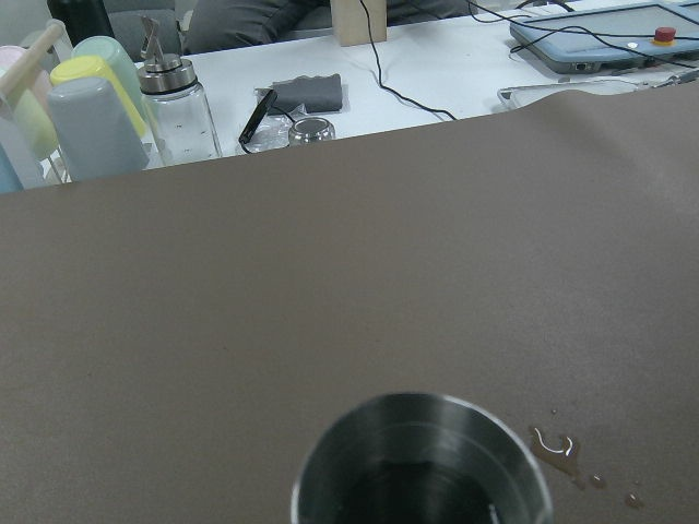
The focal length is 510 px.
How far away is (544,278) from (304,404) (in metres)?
0.16

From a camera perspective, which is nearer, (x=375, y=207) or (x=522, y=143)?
(x=375, y=207)

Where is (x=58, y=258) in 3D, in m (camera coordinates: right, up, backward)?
(-0.202, 0.005, -0.351)

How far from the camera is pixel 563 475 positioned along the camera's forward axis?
21.1cm

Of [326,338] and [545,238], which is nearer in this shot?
[326,338]

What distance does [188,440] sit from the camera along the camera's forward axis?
235mm

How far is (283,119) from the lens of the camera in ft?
2.37

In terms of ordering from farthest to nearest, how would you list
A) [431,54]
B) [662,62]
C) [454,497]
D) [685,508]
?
[431,54] → [662,62] → [685,508] → [454,497]

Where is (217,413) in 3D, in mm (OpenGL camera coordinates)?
(-64, -72, -246)

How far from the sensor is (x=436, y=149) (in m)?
0.43

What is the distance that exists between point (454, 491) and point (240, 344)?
0.18m

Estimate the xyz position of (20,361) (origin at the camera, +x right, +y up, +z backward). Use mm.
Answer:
(-183, -54, -280)

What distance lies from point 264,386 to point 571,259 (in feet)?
0.65

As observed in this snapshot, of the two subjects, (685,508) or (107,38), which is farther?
(107,38)

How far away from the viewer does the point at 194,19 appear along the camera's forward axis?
1098 millimetres

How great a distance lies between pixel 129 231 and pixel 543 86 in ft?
1.94

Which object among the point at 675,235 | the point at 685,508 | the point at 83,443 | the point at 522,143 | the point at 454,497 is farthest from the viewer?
the point at 522,143

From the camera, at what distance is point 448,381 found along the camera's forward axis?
0.25 m

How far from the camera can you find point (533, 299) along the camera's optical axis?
0.29 metres

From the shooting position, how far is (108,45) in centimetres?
54.9

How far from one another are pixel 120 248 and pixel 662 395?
336 millimetres

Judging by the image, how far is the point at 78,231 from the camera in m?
0.37

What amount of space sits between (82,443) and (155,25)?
13.82 inches
